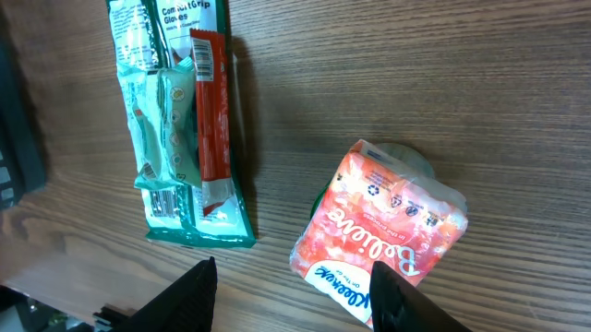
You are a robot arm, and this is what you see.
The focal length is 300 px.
Query: I'm wondering whether the red bar wrapper is less wide than 1.2 centimetres. Answer in JSON.
Result: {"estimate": false}
Query: Distance of the red bar wrapper from the lens in centimeters? Answer in JSON.
Result: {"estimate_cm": 24.6}
Query: Tell me how long the red bar wrapper is, end to end. I need it in centimeters. Answer in JSON.
Result: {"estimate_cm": 14.8}
Query: The red bar wrapper at (211,110) from the pink Kleenex tissue pack at (379,221), distance in centimeters? Answer in JSON.
Result: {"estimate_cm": 17.3}
